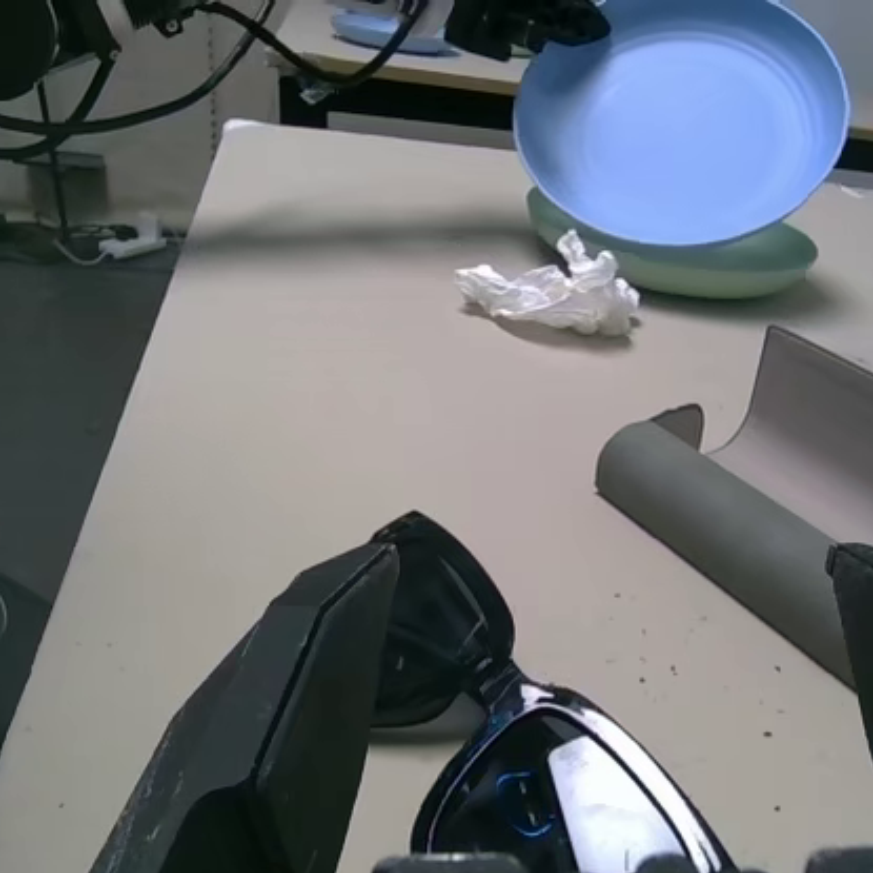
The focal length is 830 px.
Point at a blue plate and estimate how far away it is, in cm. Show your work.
Pixel: (680, 131)
Opposite edges: (516, 123), (846, 123)
Apparent span = 846 - 516 = 330 px
True span: about 18.6 cm
Depth = focal length * true span / apparent span = 830 * 18.6 / 330 = 46.8 cm
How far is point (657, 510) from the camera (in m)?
0.277
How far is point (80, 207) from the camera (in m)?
2.355
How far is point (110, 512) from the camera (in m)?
0.238
